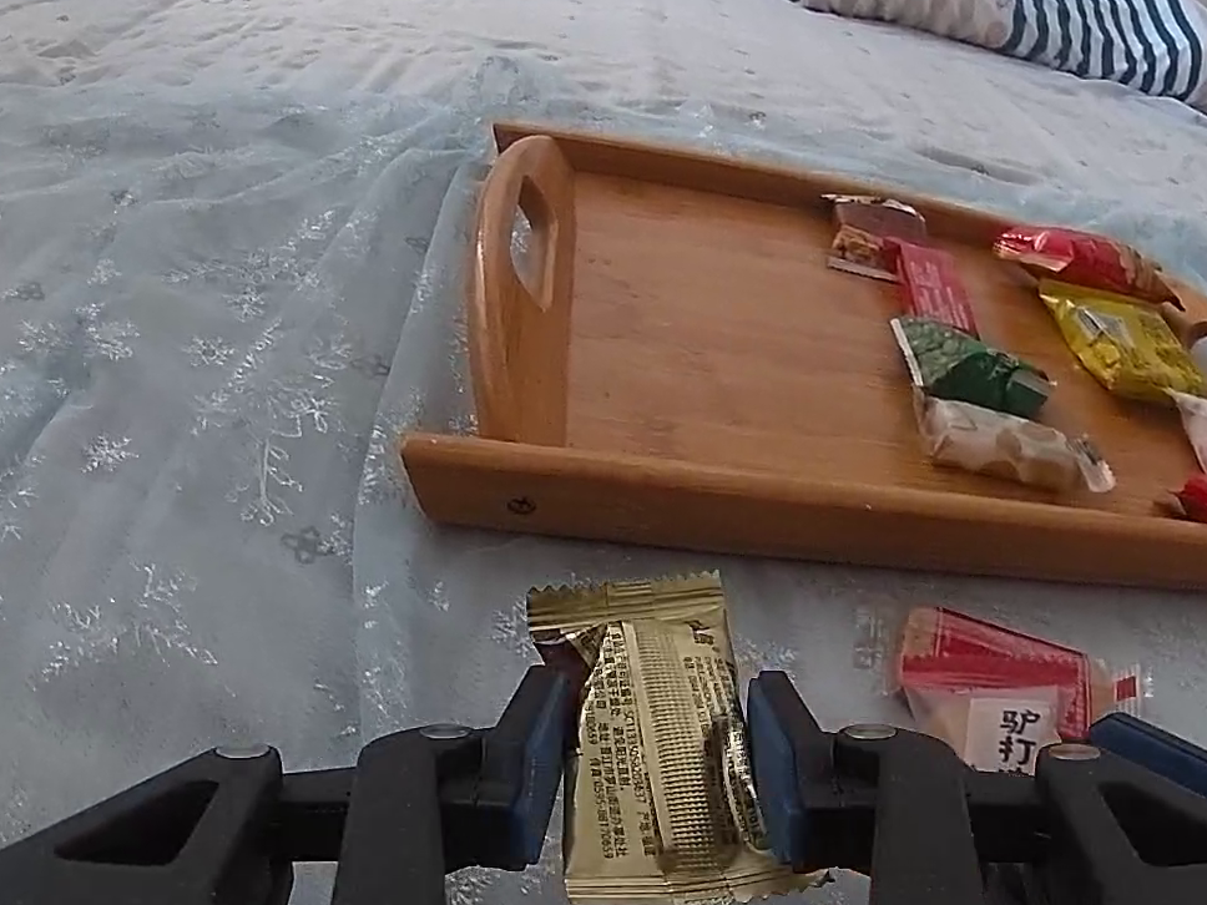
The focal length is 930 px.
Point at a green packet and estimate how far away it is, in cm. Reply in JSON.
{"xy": [950, 363], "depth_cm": 31.4}
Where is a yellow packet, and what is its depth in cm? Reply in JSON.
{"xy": [1122, 340], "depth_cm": 39.0}
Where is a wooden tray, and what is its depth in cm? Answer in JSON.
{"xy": [686, 379], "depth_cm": 31.1}
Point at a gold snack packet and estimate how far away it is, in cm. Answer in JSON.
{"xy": [658, 797], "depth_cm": 14.0}
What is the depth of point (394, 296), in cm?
30.8
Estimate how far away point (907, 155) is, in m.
0.55
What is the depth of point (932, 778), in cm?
9.2
